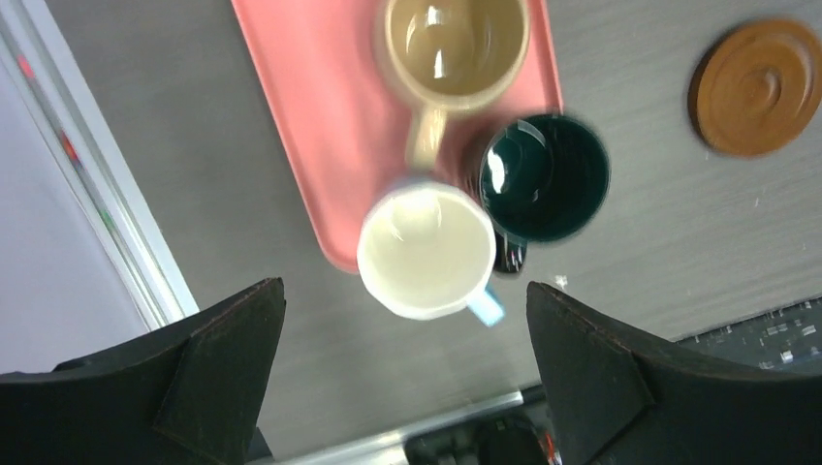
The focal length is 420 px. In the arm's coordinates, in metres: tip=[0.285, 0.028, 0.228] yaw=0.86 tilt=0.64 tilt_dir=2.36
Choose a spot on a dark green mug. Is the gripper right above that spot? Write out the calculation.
Dark green mug: pixel (543, 174)
Spot straight below the gripper: (393, 197)
Error right in the picture ≈ 0.125 m
Error up in the picture ≈ 0.020 m
Picture right, in the arm's axes = (cos(yaw), sin(yaw)) = (cos(0.86), sin(0.86)) = (0.652, 0.758)
Picture up, in the arm's axes = (-sin(yaw), cos(yaw)) = (-0.758, 0.652)
Move = error right · picture right + error up · picture up = 0.125 · (0.652, 0.758) + 0.020 · (-0.758, 0.652) = (0.066, 0.108) m
Goal = tip + move = (0.285, 0.028) + (0.066, 0.108) = (0.351, 0.136) m
Distance to move = √(0.066² + 0.108²) = 0.127 m
Lined up (within 0.02 m)? 0.127 ≥ 0.02, so no
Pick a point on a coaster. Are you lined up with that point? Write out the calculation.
Coaster: pixel (757, 87)
Spot straight below the gripper: (393, 197)
Error right in the picture ≈ 0.303 m
Error up in the picture ≈ 0.092 m
Picture right, in the arm's axes = (cos(yaw), sin(yaw)) = (cos(0.86), sin(0.86)) = (0.652, 0.758)
Picture up, in the arm's axes = (-sin(yaw), cos(yaw)) = (-0.758, 0.652)
Move = error right · picture right + error up · picture up = 0.303 · (0.652, 0.758) + 0.092 · (-0.758, 0.652) = (0.128, 0.290) m
Goal = tip + move = (0.285, 0.028) + (0.128, 0.290) = (0.413, 0.318) m
Distance to move = √(0.128² + 0.290²) = 0.317 m
Lined up (within 0.02 m)? 0.317 ≥ 0.02, so no
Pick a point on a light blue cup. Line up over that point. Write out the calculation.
Light blue cup: pixel (429, 286)
Spot straight below the gripper: (393, 197)
Error right in the picture ≈ 0.022 m
Error up in the picture ≈ -0.046 m
Picture right, in the arm's axes = (cos(yaw), sin(yaw)) = (cos(0.86), sin(0.86)) = (0.652, 0.758)
Picture up, in the arm's axes = (-sin(yaw), cos(yaw)) = (-0.758, 0.652)
Move = error right · picture right + error up · picture up = 0.022 · (0.652, 0.758) + (-0.046) · (-0.758, 0.652) = (0.049, -0.013) m
Goal = tip + move = (0.285, 0.028) + (0.049, -0.013) = (0.334, 0.015) m
Distance to move = √(0.049² + (-0.013)²) = 0.051 m
Lined up to begin with (within 0.02 m)? 0.051 ≥ 0.02, so no
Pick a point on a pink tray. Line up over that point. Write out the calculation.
Pink tray: pixel (340, 116)
Spot straight below the gripper: (393, 197)
Error right in the picture ≈ -0.042 m
Error up in the picture ≈ 0.067 m
Picture right, in the arm's axes = (cos(yaw), sin(yaw)) = (cos(0.86), sin(0.86)) = (0.652, 0.758)
Picture up, in the arm's axes = (-sin(yaw), cos(yaw)) = (-0.758, 0.652)
Move = error right · picture right + error up · picture up = -0.042 · (0.652, 0.758) + 0.067 · (-0.758, 0.652) = (-0.078, 0.012) m
Goal = tip + move = (0.285, 0.028) + (-0.078, 0.012) = (0.207, 0.040) m
Distance to move = √((-0.078)² + 0.012²) = 0.079 m
Lined up to begin with (within 0.02 m)? 0.079 ≥ 0.02, so no
